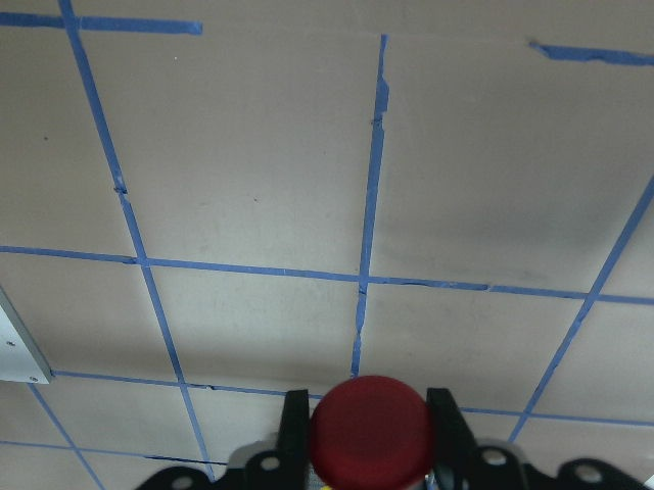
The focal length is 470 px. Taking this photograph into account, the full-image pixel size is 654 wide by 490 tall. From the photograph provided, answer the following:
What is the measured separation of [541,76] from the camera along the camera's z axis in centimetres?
35.3

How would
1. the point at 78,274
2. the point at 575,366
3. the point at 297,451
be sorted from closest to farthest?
the point at 297,451
the point at 78,274
the point at 575,366

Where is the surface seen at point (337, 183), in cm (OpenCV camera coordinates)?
(0.7, -5.8, 43.0)

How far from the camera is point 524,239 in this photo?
17.87 inches

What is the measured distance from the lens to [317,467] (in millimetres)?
131

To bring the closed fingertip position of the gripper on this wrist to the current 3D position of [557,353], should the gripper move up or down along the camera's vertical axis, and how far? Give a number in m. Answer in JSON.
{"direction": "down", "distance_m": 0.069}

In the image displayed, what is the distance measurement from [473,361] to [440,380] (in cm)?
5.5

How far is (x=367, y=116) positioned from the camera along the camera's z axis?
0.386m

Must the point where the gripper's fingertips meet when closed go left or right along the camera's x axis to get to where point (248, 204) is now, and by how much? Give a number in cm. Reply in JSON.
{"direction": "left", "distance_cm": 9.0}

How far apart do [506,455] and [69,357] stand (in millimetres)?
679

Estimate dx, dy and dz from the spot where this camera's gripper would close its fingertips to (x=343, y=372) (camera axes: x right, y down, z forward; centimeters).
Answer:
(0.6, 10.7, 46.0)

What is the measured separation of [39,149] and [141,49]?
0.152 meters

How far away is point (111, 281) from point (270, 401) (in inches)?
11.15

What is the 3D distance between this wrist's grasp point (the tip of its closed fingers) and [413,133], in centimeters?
28.3

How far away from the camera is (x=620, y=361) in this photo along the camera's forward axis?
1.838 feet

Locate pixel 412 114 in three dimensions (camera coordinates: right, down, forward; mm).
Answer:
(66, -106, 382)

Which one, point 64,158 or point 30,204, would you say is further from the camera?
point 30,204

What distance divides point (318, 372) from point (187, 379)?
0.617 feet

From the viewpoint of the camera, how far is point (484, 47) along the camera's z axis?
0.344 m

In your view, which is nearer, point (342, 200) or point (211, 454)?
point (342, 200)

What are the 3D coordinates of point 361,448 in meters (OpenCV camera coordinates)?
(0.009, 0.056, 0.132)

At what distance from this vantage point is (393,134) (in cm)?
39.4

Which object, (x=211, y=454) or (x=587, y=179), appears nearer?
(x=587, y=179)

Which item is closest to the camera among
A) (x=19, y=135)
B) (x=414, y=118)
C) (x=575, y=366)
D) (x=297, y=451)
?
(x=297, y=451)

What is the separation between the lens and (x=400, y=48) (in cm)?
34.9

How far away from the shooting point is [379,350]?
585mm

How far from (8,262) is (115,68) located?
29.7 cm
